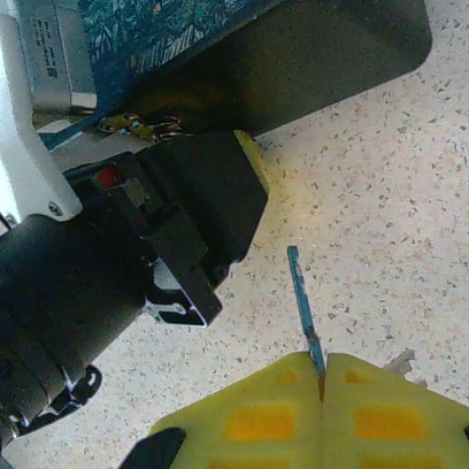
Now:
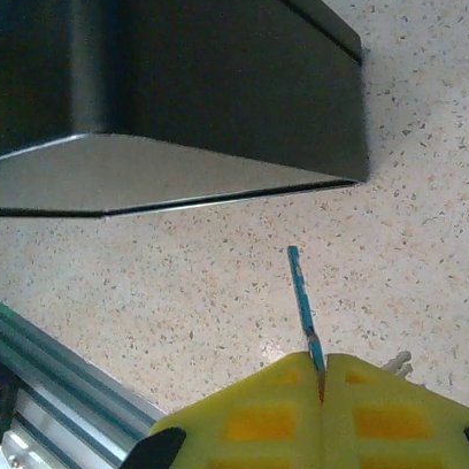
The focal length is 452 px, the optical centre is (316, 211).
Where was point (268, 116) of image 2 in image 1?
moved
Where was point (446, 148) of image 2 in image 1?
[373, 338]
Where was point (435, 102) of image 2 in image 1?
[356, 283]
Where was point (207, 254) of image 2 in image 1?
hidden
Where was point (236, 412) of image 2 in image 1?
on the gripper
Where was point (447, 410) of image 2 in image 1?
on the gripper
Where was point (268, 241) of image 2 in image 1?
hidden
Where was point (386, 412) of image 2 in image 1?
on the gripper
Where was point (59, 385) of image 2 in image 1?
out of view
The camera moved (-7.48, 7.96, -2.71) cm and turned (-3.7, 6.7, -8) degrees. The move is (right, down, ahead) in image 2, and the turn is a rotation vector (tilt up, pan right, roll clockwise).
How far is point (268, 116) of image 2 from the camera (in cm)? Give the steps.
Same point in image 1: it moved, so can't triangulate
Depth ≈ 16.3 cm
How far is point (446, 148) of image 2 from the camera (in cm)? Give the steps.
Same point in image 1: (373, 338)
Lens distortion: small
Corrected for the turn = (373, 338) rotated by (3.7, -6.7, 8) degrees = (304, 309)
Parallax in y = 309 - 148 = 161 px
Pixels from centre = 309 - 211 = 98 px
Depth = (focal length · move down - pixels from centre · move ahead) / parallax = (452 · 7.96 - 98 · (-2.71)) / 161 = (3597.92 - (-265.58)) / 161 = 3863.5 / 161 = 24.0 cm
